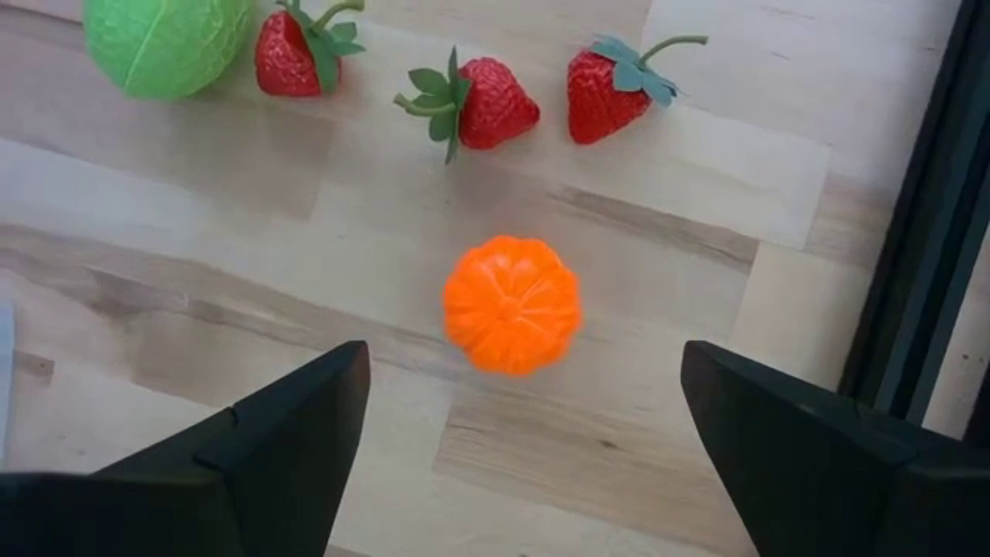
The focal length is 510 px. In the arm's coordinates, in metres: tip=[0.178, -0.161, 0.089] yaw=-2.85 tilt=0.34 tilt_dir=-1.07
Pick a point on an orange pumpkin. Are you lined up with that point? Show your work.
Orange pumpkin: at (511, 293)
Where the gripper would land: (538, 326)
Error right in the image ≈ -0.009 m
Error up in the image ≈ 0.012 m
Image right, in the arm's axes = (cos(yaw), sin(yaw)) = (cos(-2.85), sin(-2.85)) = (-0.958, -0.287)
Image up, in the arm's axes = (-sin(yaw), cos(yaw)) = (0.287, -0.958)
Move = error right × image right + error up × image up = -0.009 × (-0.958, -0.287) + 0.012 × (0.287, -0.958) = (0.012, -0.009) m
Target = tip + move = (0.178, -0.161) + (0.012, -0.009) = (0.190, -0.170) m
Distance to move = √(0.012² + (-0.009)²) = 0.015 m
Lined up (within 0.02 m)? 0.015 < 0.02, so yes
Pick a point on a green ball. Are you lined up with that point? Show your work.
Green ball: at (163, 44)
Where the gripper would land: (538, 326)
Error right in the image ≈ -0.129 m
Error up in the image ≈ 0.097 m
Image right, in the arm's axes = (cos(yaw), sin(yaw)) = (cos(-2.85), sin(-2.85)) = (-0.958, -0.287)
Image up, in the arm's axes = (-sin(yaw), cos(yaw)) = (0.287, -0.958)
Move = error right × image right + error up × image up = -0.129 × (-0.958, -0.287) + 0.097 × (0.287, -0.958) = (0.151, -0.056) m
Target = tip + move = (0.178, -0.161) + (0.151, -0.056) = (0.329, -0.217) m
Distance to move = √(0.151² + (-0.056)²) = 0.161 m
Lined up (within 0.02 m)? 0.161 ≥ 0.02, so no
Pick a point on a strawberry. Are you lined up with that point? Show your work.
Strawberry: at (480, 109)
Where the gripper would land: (538, 326)
Error right in the image ≈ -0.021 m
Error up in the image ≈ 0.077 m
Image right, in the arm's axes = (cos(yaw), sin(yaw)) = (cos(-2.85), sin(-2.85)) = (-0.958, -0.287)
Image up, in the arm's axes = (-sin(yaw), cos(yaw)) = (0.287, -0.958)
Move = error right × image right + error up × image up = -0.021 × (-0.958, -0.287) + 0.077 × (0.287, -0.958) = (0.042, -0.068) m
Target = tip + move = (0.178, -0.161) + (0.042, -0.068) = (0.220, -0.229) m
Distance to move = √(0.042² + (-0.068)²) = 0.080 m
Lined up (within 0.02 m)? 0.080 ≥ 0.02, so no
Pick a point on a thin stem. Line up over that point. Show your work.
Thin stem: at (692, 39)
Where the gripper would land: (538, 326)
Error right in the image ≈ 0.063 m
Error up in the image ≈ 0.113 m
Image right, in the arm's axes = (cos(yaw), sin(yaw)) = (cos(-2.85), sin(-2.85)) = (-0.958, -0.287)
Image up, in the arm's axes = (-sin(yaw), cos(yaw)) = (0.287, -0.958)
Move = error right × image right + error up × image up = 0.063 × (-0.958, -0.287) + 0.113 × (0.287, -0.958) = (-0.028, -0.126) m
Target = tip + move = (0.178, -0.161) + (-0.028, -0.126) = (0.150, -0.287) m
Distance to move = √((-0.028)² + (-0.126)²) = 0.129 m
Lined up before moving (within 0.02 m)? 0.129 ≥ 0.02, so no
